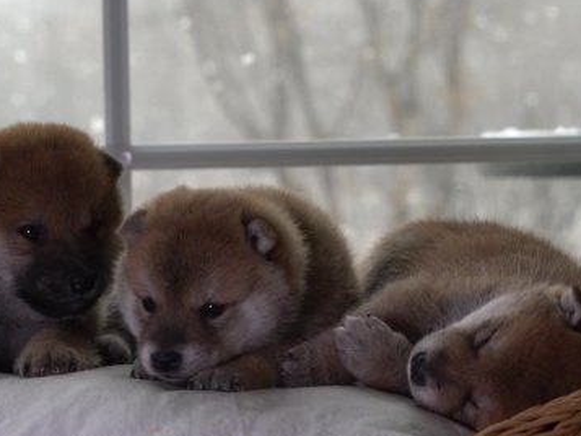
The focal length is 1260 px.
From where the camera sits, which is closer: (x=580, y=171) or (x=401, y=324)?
(x=401, y=324)

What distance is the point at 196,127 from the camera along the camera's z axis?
4650mm

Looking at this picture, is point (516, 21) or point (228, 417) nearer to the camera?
point (228, 417)

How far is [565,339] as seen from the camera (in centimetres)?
236

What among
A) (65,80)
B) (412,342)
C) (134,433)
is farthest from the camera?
(65,80)

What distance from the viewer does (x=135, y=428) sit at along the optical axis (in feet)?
7.20

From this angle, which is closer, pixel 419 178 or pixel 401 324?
pixel 401 324

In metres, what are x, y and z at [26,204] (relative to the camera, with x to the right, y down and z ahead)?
(-0.59, -0.03, 2.80)

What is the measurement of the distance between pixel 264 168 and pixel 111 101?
0.60m

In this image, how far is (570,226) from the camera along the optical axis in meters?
4.80

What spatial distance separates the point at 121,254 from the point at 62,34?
6.47ft

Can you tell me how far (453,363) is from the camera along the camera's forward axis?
2.32 meters

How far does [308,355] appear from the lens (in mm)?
2625

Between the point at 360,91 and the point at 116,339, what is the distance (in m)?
2.04

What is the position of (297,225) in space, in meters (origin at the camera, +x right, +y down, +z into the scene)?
(0.01, 0.02, 2.92)

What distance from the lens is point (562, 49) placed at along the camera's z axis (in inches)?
189

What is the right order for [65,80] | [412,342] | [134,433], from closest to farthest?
[134,433]
[412,342]
[65,80]

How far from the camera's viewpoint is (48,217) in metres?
2.80

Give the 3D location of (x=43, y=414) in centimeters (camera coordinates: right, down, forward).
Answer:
(-45, 36, 226)

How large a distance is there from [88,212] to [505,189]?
2195 millimetres

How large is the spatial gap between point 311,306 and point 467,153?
1912 mm

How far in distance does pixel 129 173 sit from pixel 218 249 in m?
1.87

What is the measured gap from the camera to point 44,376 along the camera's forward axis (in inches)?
102
